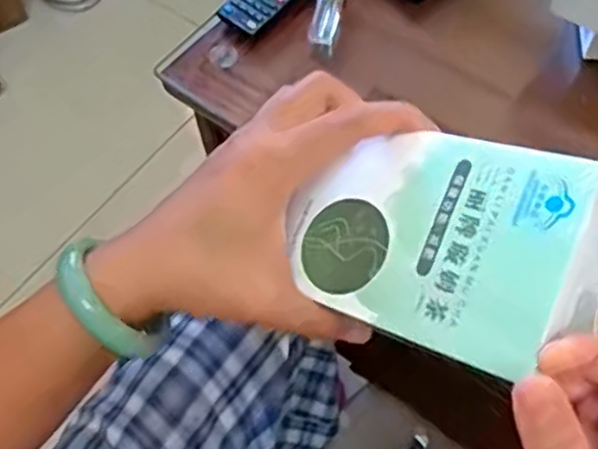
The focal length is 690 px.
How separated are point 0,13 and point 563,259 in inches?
56.54

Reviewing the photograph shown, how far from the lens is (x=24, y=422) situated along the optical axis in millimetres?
363

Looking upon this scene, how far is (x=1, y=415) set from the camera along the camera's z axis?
14.08 inches

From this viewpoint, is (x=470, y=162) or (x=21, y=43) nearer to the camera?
(x=470, y=162)

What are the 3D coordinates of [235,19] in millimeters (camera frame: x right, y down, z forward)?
(-55, -177, 584)

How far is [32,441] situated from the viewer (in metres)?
0.373

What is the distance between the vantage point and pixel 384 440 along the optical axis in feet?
2.918

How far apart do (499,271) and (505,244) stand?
0.43 inches

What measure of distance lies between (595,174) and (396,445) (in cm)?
69.5

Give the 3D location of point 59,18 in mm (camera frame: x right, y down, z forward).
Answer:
(-520, -446, 1469)

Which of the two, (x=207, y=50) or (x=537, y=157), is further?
(x=207, y=50)

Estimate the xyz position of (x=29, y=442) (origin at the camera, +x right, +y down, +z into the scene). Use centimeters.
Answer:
(-14.2, 11.4, 37.2)

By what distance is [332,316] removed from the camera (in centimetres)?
31.0

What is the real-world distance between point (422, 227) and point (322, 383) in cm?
40.3

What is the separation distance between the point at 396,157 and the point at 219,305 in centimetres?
10.4

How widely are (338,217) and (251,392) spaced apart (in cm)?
28.2

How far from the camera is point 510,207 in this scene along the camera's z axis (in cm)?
27.7

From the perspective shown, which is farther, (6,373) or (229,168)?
(6,373)

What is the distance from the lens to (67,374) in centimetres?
35.8

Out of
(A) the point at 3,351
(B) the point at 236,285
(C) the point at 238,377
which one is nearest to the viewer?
(B) the point at 236,285

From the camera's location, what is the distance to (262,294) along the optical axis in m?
0.300

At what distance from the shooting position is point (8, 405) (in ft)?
1.171

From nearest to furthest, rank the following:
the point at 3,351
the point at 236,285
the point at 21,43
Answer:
the point at 236,285
the point at 3,351
the point at 21,43
